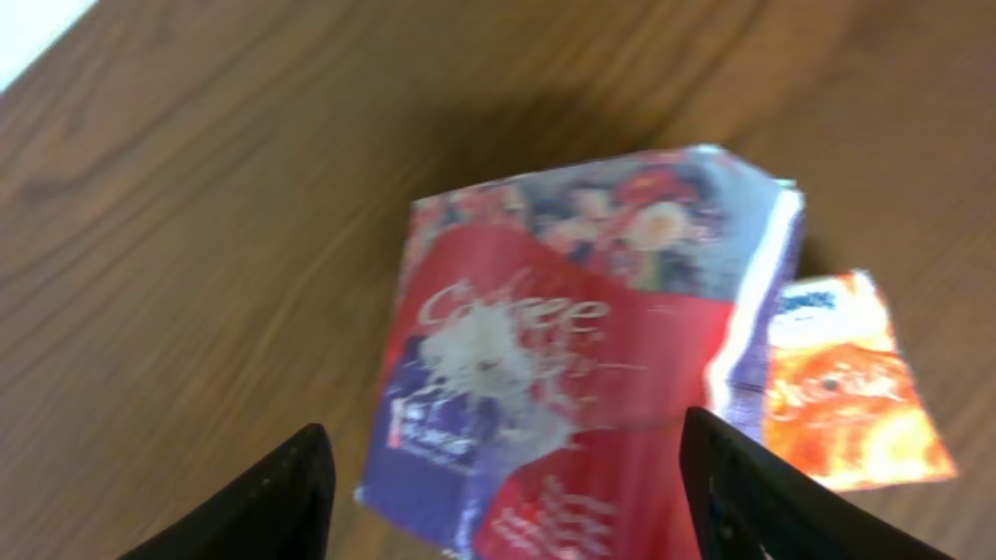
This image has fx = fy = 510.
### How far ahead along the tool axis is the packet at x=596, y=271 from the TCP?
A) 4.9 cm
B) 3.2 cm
A

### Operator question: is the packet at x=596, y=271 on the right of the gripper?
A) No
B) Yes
B

